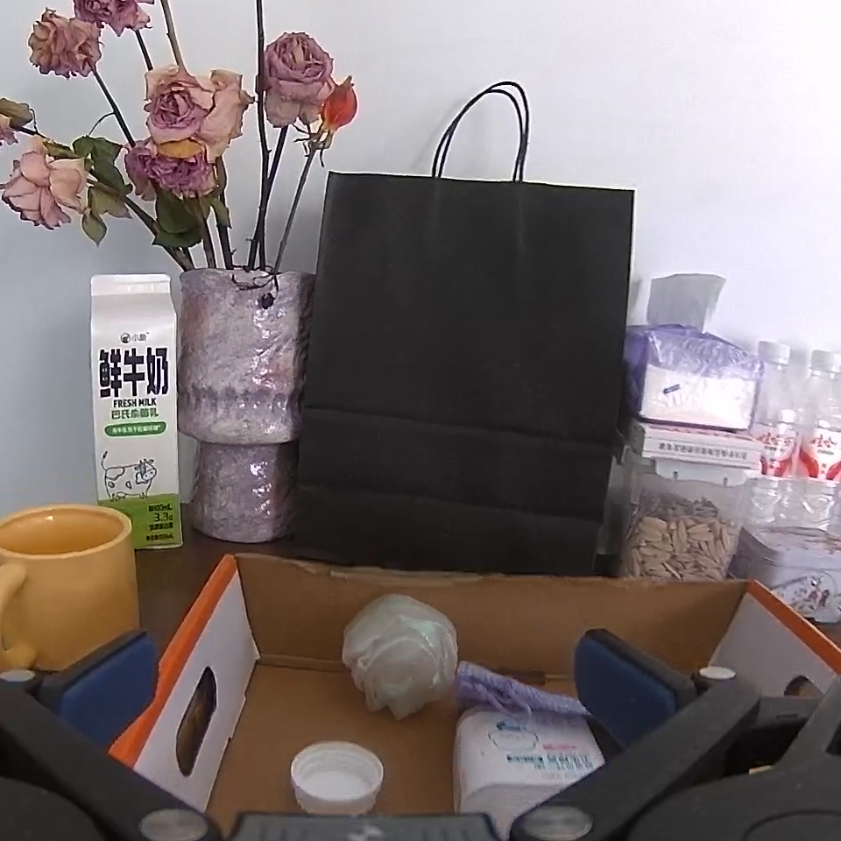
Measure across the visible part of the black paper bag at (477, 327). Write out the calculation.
Physical span ≈ 24.4 cm
Opposite edges: (313, 311), (622, 342)
Span in the image = √((622 - 313)² + (342 - 311)²) = 311 px
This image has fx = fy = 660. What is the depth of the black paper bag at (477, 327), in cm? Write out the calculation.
Distance = focal length · physical span / span in the image = 660 · 24.4 / 311 = 51.8 cm
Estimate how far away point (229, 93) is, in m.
0.406
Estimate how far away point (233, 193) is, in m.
0.594
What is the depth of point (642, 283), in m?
0.552
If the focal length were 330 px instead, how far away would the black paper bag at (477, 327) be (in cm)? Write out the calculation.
Distance = focal length · physical span / span in the image = 330 · 24.4 / 311 = 25.9 cm
